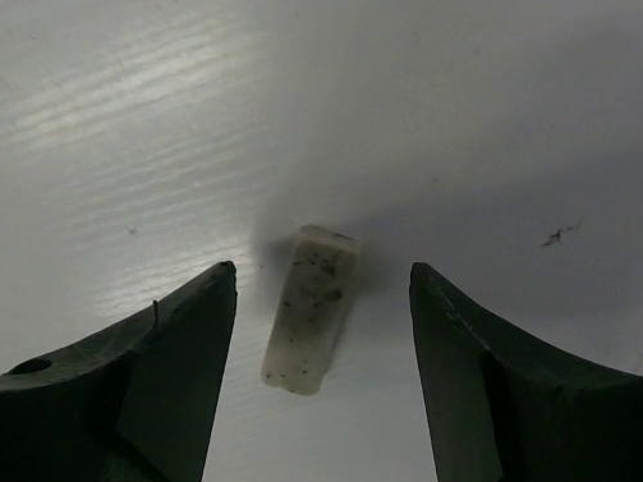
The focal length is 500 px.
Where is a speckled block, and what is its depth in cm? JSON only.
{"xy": [316, 301], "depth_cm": 15.7}
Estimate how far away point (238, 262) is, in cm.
16.5
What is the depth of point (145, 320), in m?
0.10
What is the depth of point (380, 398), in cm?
17.3
